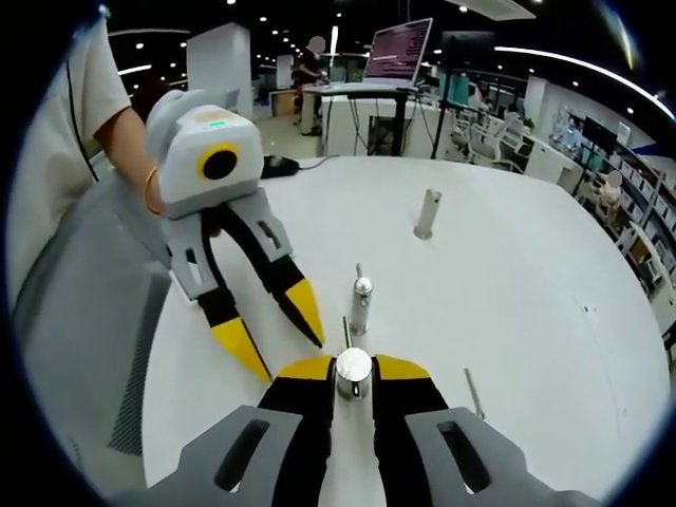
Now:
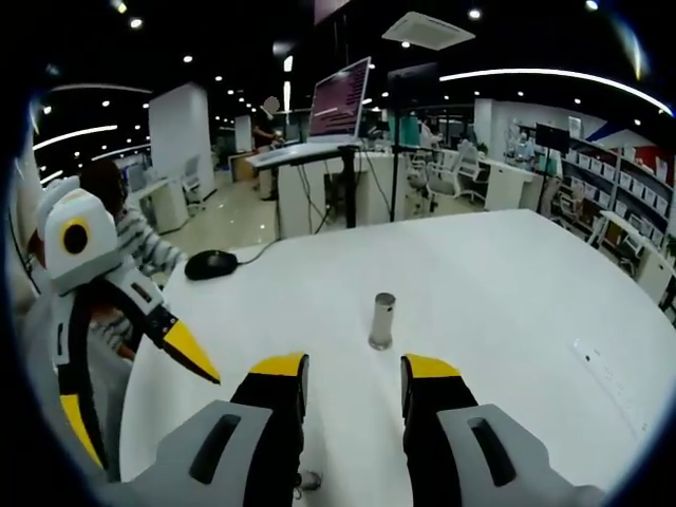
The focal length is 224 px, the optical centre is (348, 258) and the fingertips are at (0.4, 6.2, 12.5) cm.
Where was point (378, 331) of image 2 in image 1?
[423, 222]
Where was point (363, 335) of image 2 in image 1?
[409, 228]
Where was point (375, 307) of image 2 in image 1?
[424, 199]
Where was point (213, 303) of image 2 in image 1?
[277, 195]
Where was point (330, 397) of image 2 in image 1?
[377, 281]
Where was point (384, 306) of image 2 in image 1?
[433, 196]
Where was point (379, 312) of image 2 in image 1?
[428, 202]
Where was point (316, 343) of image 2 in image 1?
[367, 236]
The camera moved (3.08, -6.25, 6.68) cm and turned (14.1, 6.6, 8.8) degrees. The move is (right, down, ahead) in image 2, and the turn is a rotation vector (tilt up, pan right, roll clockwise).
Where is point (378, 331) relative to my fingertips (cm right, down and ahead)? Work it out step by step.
Match in image 1: (423, 222)
Lens distortion: too large to triangulate
Depth ≈ 21.7 cm
Right of the camera ≈ 3.0 cm
Down from the camera ≈ 7.4 cm
Offset = (right, down, depth) − fingertips = (3.0, 7.4, 21.7) − (0.4, 6.2, 12.5) = (2.6, 1.2, 9.2) cm
Would closing now pinch that exact spot? no
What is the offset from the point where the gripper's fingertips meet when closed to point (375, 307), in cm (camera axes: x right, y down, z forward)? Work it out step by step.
Match in image 1: (424, 199)
Lens distortion: too large to triangulate
Depth ≈ 20.7 cm
Right of the camera ≈ 2.5 cm
Down from the camera ≈ 4.7 cm
Offset = (right, down, depth) − fingertips = (2.5, 4.7, 20.7) − (0.4, 6.2, 12.5) = (2.1, -1.5, 8.2) cm
Would closing now pinch that exact spot? no
